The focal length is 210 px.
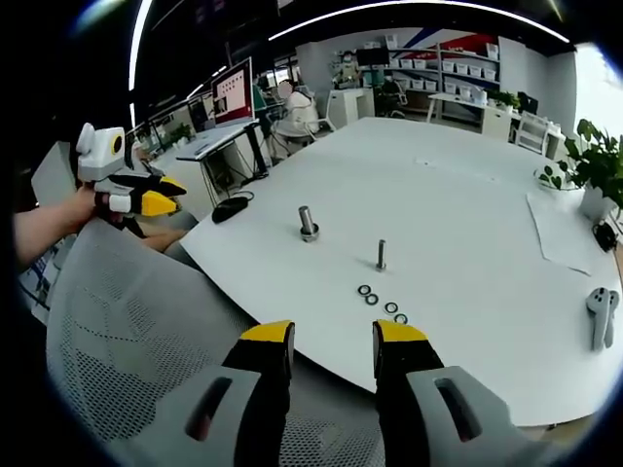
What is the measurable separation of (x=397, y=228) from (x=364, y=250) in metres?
0.084

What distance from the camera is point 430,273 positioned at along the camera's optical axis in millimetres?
288

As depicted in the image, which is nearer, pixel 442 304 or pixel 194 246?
pixel 442 304

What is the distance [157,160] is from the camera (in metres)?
2.404

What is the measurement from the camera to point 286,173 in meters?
0.645

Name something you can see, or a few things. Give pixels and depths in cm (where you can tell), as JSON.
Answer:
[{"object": "slim threaded stud", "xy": [381, 255], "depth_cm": 29.1}, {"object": "white table", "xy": [467, 243], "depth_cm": 31.2}, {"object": "white controller", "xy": [596, 316]}, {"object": "grey mesh chair", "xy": [135, 341]}]

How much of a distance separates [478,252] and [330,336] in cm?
29.1

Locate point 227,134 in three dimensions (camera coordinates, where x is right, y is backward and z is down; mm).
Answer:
(-329, -579, -322)

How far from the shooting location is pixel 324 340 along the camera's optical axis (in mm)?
245

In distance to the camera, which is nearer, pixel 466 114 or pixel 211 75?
pixel 466 114

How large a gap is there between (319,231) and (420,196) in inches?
9.75

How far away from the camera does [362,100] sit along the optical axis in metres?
3.397

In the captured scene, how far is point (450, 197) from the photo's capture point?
0.414 m

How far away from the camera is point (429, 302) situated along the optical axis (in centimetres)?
25.4

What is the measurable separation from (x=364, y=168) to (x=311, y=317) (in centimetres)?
45.2

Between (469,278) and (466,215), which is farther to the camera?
(466,215)

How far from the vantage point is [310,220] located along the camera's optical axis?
0.369m

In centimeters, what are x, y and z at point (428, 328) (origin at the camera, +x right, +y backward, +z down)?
(13.9, -22.6, 13.2)
